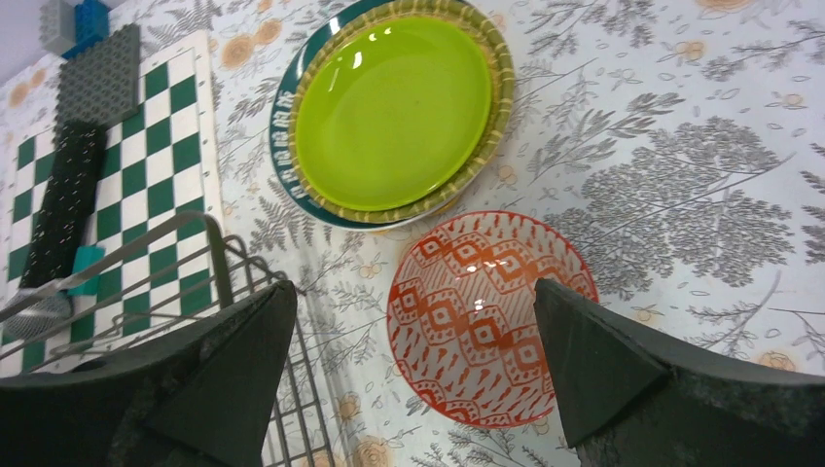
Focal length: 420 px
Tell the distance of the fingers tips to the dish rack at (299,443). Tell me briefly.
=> Distance is 228 mm.
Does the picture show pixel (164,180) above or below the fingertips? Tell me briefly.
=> Pixel (164,180) appears above the fingertips in the picture.
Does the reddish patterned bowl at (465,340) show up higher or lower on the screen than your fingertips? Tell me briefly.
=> The reddish patterned bowl at (465,340) is lower in the picture.
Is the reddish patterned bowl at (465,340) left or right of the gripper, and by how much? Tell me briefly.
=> For the reddish patterned bowl: 33 mm to the right.
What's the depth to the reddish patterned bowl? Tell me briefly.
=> Depth: 275 mm.
